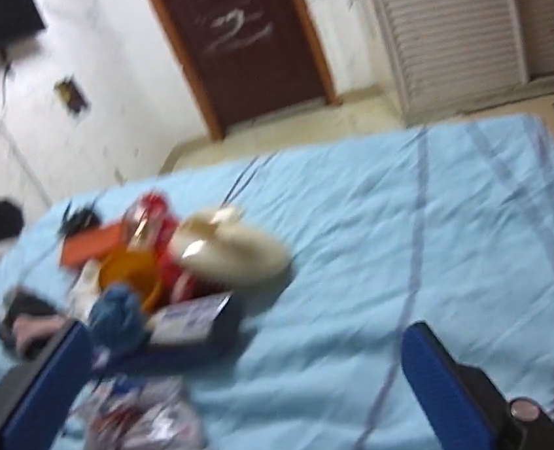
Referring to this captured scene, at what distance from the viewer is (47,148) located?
145.5 cm

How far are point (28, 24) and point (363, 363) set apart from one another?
71.88 inches

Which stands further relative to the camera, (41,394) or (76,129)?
(76,129)

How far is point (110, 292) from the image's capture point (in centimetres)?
19.7

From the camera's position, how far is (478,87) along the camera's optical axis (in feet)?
6.021

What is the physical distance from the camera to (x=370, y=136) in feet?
1.131

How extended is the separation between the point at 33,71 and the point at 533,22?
2.469 metres

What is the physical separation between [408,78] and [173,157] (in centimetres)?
161.7

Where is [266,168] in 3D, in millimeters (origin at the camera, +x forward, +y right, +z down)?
(363, -9, -51)

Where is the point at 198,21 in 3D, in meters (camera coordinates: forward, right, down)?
(2.285, -0.478, -1.285)

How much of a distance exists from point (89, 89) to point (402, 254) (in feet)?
6.789

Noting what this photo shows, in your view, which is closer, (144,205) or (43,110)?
(144,205)

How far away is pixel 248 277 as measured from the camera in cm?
23.0

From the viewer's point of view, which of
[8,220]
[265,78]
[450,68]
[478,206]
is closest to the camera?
[8,220]

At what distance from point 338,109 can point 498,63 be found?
41.98 inches

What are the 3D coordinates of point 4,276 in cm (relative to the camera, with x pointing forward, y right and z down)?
(37.7, -30.6, 6.0)

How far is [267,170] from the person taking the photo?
36.0 centimetres

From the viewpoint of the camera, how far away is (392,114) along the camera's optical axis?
7.142 feet

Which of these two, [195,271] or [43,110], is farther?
[43,110]

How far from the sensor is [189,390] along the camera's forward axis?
0.183 m

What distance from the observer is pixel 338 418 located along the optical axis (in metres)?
0.153

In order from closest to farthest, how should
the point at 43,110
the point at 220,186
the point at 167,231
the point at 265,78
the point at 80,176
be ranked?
1. the point at 167,231
2. the point at 220,186
3. the point at 43,110
4. the point at 80,176
5. the point at 265,78

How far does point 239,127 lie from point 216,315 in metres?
2.611
